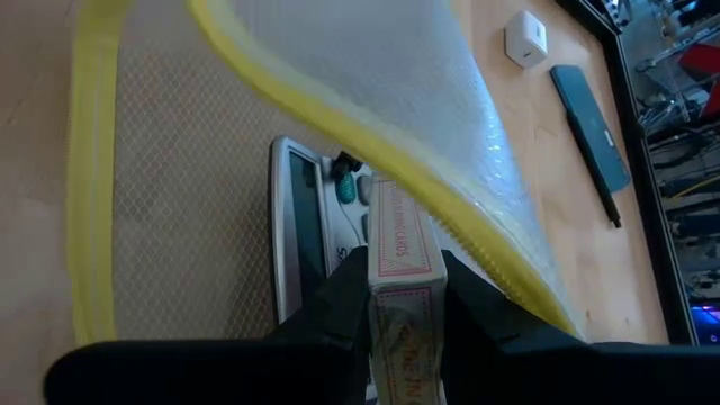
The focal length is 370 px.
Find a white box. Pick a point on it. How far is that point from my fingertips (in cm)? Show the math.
Where the fingertips would meet: at (398, 266), depth ≈ 10.9 cm
White box: at (406, 264), depth ≈ 8.4 cm
Forward = object depth - fingertip depth = 8.4 - 10.9 = -2.5 cm
Right of the fingertips ≈ 0.0 cm
Down from the fingertips ≈ -0.4 cm
Straight-line distance = √(forward² + right² + down²) = √((-2.5)² + 0.0² + (-0.4)²) = 2.5 cm
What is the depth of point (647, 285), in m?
0.411
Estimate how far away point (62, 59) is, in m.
0.160
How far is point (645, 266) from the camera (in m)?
0.424
